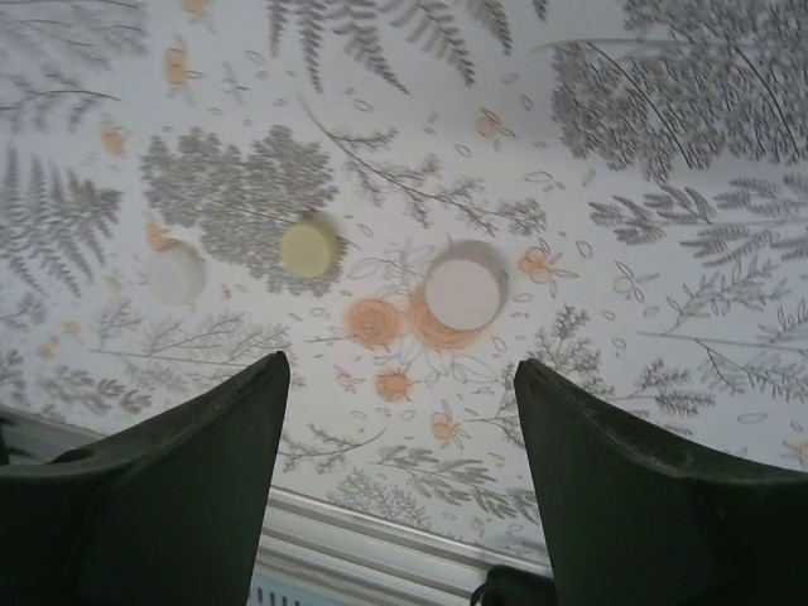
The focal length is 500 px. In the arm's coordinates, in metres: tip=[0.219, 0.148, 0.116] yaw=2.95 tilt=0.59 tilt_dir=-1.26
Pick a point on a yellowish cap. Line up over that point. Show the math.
Yellowish cap: at (309, 246)
Going straight down, the gripper lands at: (467, 273)
Error right in the picture ≈ -0.081 m
Error up in the picture ≈ 0.007 m
Picture right, in the arm's axes = (cos(yaw), sin(yaw)) = (cos(2.95), sin(2.95)) = (-0.982, 0.190)
Picture up, in the arm's axes = (-sin(yaw), cos(yaw)) = (-0.190, -0.982)
Move = error right · picture right + error up · picture up = -0.081 · (-0.982, 0.190) + 0.007 · (-0.190, -0.982) = (0.078, -0.022) m
Goal = tip + move = (0.219, 0.148) + (0.078, -0.022) = (0.297, 0.126) m
Length of the move = √(0.078² + (-0.022)²) = 0.081 m
Already lined up (within 0.02 m)? 0.081 ≥ 0.02, so no
